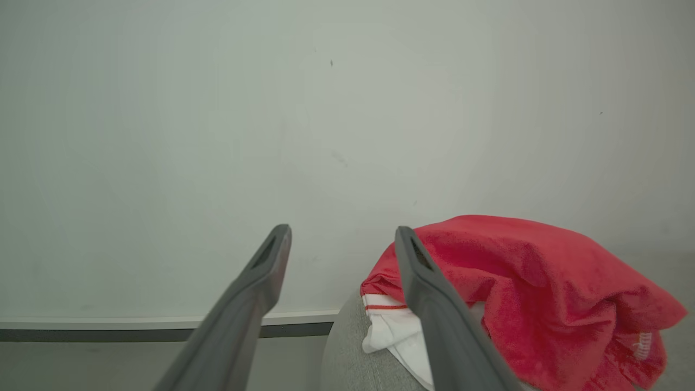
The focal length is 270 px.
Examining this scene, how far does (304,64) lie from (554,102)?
47.3 centimetres

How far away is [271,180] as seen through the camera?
49.3 centimetres

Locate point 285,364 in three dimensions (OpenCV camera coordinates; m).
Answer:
(-0.134, 0.321, 0.576)

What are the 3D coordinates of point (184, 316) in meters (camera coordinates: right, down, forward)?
(-0.361, 0.222, 0.585)

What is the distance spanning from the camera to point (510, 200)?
56.5 centimetres

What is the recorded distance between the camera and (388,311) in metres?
0.243

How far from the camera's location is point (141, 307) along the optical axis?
0.563 m

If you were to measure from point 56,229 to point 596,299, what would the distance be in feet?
2.545

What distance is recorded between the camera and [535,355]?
184mm

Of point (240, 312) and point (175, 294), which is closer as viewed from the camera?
point (240, 312)

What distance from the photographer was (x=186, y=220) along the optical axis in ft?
1.651

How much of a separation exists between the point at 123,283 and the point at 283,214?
1.206 ft

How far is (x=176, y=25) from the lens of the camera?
38.8 cm

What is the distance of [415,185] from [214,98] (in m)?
0.391

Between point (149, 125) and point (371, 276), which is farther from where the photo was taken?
point (149, 125)

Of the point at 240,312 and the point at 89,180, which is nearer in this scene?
the point at 240,312

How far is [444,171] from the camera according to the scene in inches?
20.63

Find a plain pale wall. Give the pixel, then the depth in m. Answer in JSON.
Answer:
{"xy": [326, 108], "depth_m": 0.458}

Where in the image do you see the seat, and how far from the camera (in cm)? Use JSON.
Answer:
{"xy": [348, 363], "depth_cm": 25.1}
